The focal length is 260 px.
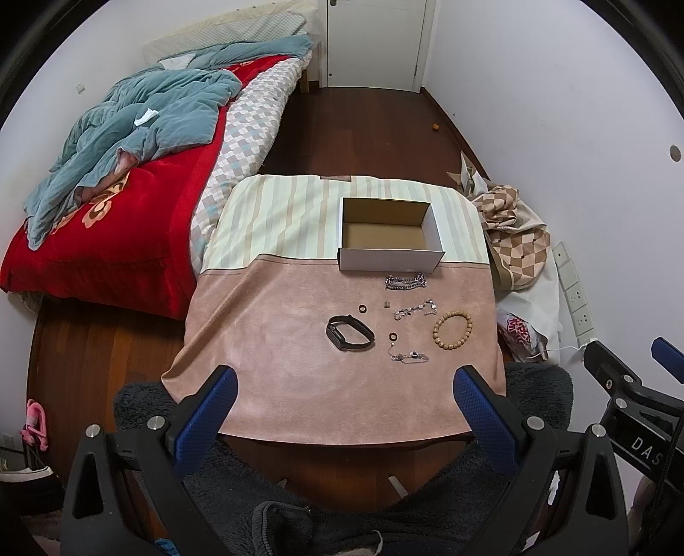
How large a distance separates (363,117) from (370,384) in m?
1.802

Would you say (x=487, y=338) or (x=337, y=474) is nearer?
(x=487, y=338)

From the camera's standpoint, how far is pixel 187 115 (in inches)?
22.50

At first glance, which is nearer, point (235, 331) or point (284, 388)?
point (284, 388)

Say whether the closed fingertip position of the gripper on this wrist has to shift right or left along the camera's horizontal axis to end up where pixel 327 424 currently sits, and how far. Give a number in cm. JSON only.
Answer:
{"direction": "left", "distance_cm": 2.4}

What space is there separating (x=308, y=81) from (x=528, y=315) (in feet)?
7.976

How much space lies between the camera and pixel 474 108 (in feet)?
3.826

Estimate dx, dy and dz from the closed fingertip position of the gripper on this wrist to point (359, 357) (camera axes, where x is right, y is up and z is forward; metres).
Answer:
(0.026, -0.072, 0.277)

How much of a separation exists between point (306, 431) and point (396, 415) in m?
0.139

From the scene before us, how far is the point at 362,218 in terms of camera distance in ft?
1.701

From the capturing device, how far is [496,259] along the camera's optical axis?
29.70 inches

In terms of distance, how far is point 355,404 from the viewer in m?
0.372

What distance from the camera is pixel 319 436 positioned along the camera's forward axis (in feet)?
1.140

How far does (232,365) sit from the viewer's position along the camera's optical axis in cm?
39.1

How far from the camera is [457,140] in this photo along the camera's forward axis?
4.845 feet

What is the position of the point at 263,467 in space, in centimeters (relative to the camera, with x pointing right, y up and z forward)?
(-25.4, -56.0, 66.1)

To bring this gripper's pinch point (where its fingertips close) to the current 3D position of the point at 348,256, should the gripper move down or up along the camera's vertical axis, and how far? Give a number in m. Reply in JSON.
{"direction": "up", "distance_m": 0.091}

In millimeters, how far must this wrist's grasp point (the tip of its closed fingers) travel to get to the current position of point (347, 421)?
282

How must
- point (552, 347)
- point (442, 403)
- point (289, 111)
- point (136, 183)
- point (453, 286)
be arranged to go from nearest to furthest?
point (442, 403)
point (453, 286)
point (136, 183)
point (552, 347)
point (289, 111)

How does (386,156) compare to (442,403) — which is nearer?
(442,403)

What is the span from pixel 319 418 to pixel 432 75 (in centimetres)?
250.2

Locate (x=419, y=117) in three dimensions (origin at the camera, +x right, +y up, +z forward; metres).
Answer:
(0.579, 1.317, 1.628)

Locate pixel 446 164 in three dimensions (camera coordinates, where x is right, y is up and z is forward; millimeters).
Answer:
(608, 743, 1348)

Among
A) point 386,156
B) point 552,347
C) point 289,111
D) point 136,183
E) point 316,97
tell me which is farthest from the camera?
point 316,97

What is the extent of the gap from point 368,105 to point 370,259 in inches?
73.07

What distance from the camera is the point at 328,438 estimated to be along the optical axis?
347mm

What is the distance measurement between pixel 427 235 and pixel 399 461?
2.225 ft
